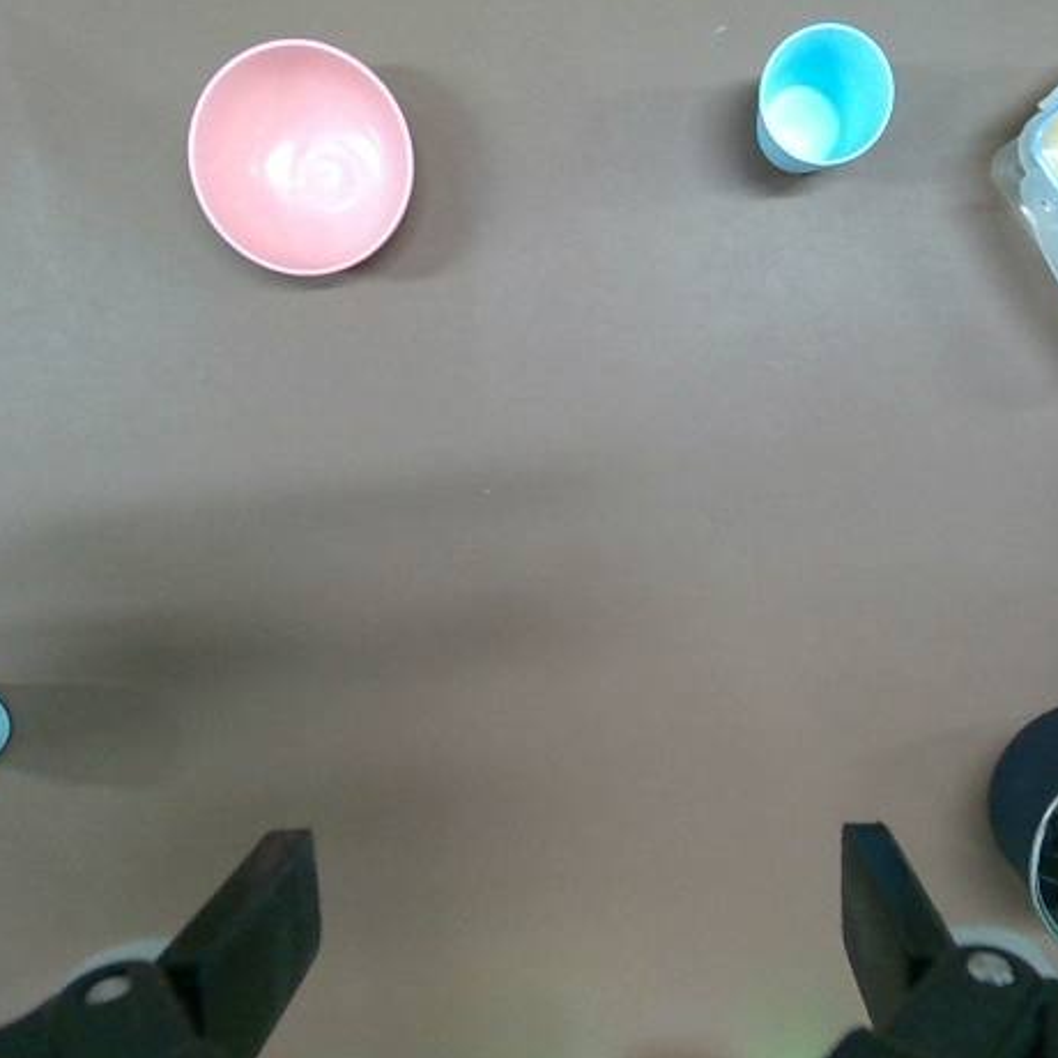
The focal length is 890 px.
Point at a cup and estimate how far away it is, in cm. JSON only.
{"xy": [829, 77], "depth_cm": 55.0}
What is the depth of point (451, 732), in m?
0.649
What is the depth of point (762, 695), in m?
0.647
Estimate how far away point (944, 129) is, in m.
0.578
